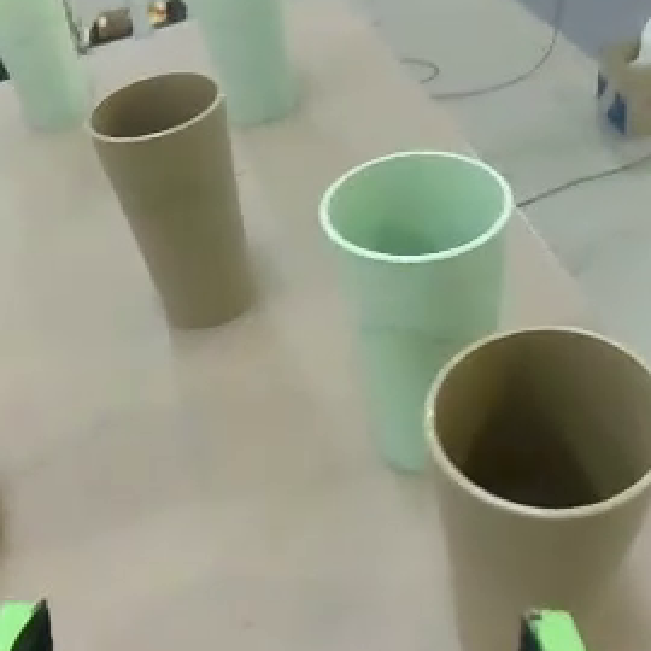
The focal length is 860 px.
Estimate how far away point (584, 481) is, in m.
0.336
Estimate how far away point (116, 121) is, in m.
0.547
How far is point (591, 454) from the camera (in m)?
0.324
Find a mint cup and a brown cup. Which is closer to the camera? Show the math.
Mint cup: pixel (415, 223), depth ≈ 42.5 cm
Brown cup: pixel (196, 174), depth ≈ 50.9 cm
Depths: 42.5 < 50.9
Answer: mint cup
